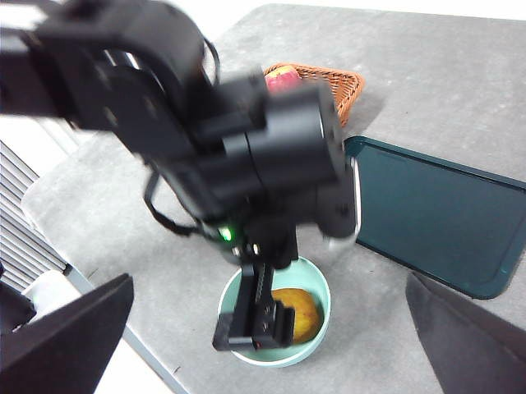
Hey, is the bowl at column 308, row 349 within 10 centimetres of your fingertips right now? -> no
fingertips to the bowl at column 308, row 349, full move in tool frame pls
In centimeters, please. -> The hand-frame displacement from the fingertips to the bowl at column 308, row 349 is 3.7 centimetres to the right, 19.4 centimetres down and 17.5 centimetres forward.
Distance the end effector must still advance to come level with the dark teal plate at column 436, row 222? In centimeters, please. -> About 29.8 centimetres.
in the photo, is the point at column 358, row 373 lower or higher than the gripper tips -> In the photo, the point at column 358, row 373 appears lower than the gripper tips.
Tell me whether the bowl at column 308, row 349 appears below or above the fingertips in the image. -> The bowl at column 308, row 349 appears below the fingertips in the image.
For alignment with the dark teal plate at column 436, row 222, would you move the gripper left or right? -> Right for the dark teal plate at column 436, row 222.
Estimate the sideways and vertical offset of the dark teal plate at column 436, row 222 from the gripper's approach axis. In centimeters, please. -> You'd move 19.8 centimetres to the right and 11.9 centimetres down.
